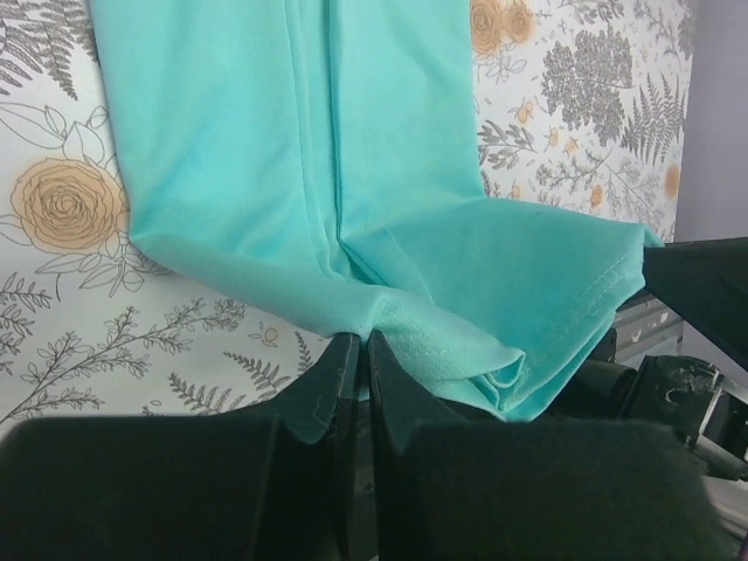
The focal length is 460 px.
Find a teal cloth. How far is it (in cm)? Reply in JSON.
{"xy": [295, 134], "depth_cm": 24.2}
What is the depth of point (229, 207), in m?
0.23
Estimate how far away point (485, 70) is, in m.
0.33
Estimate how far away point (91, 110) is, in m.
0.19
